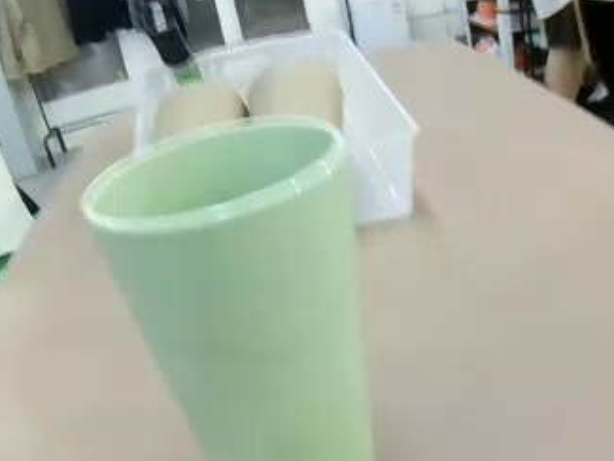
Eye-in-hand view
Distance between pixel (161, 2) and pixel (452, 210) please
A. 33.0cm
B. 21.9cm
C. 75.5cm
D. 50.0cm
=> A. 33.0cm
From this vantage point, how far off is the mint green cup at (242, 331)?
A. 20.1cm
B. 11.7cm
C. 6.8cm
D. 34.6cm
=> A. 20.1cm
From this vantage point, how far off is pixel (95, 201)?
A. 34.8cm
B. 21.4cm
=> B. 21.4cm
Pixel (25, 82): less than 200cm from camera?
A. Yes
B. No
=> B. No
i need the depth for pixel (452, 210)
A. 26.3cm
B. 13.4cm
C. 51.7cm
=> C. 51.7cm
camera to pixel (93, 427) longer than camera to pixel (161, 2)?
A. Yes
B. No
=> B. No
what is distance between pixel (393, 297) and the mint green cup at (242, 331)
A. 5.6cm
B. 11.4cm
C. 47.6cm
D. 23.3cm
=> D. 23.3cm
